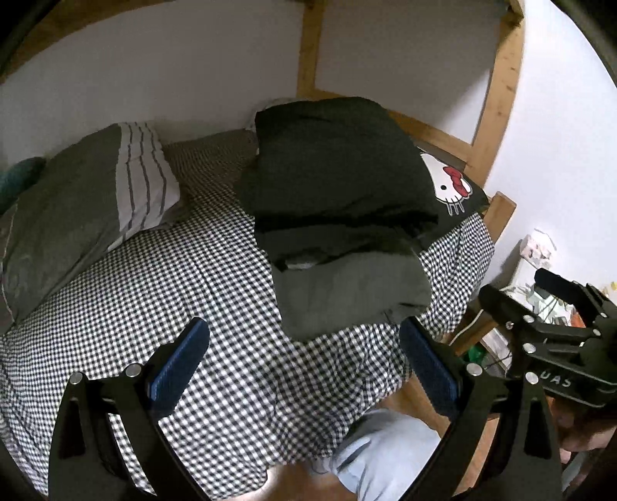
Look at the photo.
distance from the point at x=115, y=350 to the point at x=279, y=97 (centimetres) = 143.8
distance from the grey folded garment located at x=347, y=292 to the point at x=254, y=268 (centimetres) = 20.0
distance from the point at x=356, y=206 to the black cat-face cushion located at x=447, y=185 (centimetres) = 47.6
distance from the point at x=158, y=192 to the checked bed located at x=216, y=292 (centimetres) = 36.8
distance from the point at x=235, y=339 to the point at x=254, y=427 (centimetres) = 15.2
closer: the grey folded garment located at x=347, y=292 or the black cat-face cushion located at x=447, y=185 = grey folded garment
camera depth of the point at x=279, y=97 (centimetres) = 118.0
